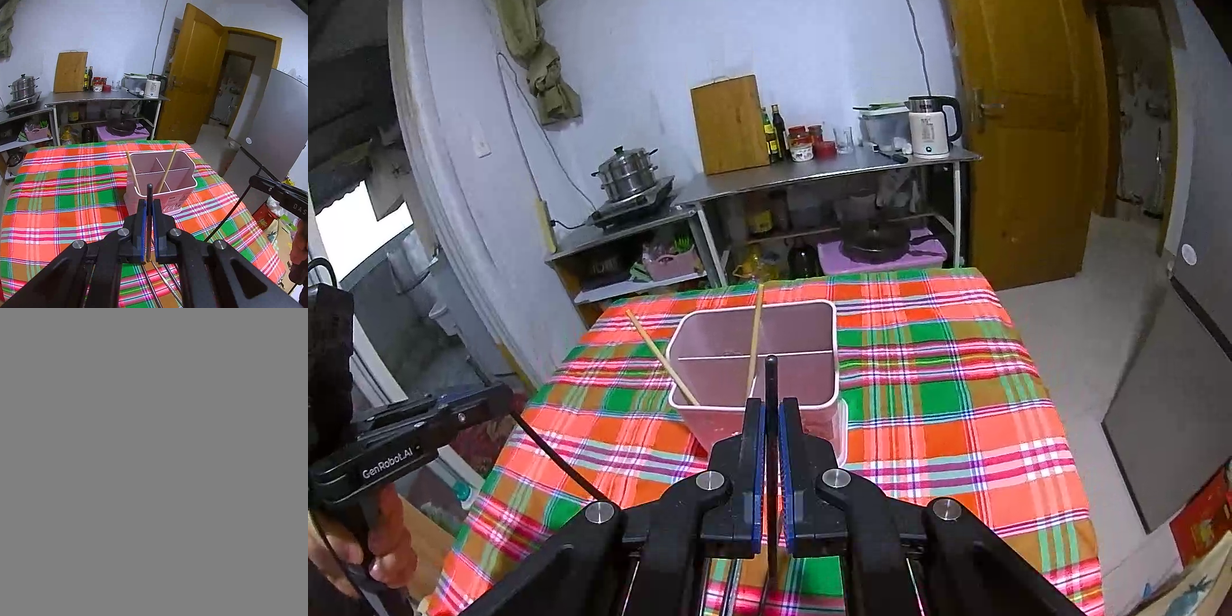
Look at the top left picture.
Operator: Tell me the distance between the steel counter @ (109, 96) and the white kettle @ (153, 88).
Options: 42.0 cm | 17.7 cm | 64.8 cm | 27.2 cm
Robot: 42.0 cm
Operator: Camera distance of the white kettle @ (153, 88)?
Options: 130.4 cm | 241.5 cm
Robot: 130.4 cm
Operator: Looking at this photo, is the steel counter @ (109, 96) or the black chopstick @ (149, 190) farther from where the picture was taken?
Options: the steel counter | the black chopstick
Robot: the steel counter
Operator: Work out how far the surface at (196, 126) is from the camera's viewpoint.
Options: 318.0 cm | 213.0 cm | 95.6 cm | 142.7 cm
Robot: 213.0 cm
Operator: Compute the depth of the surface at (227, 84) in camera coordinates.
Options: 153.1 cm | 315.6 cm
Robot: 315.6 cm
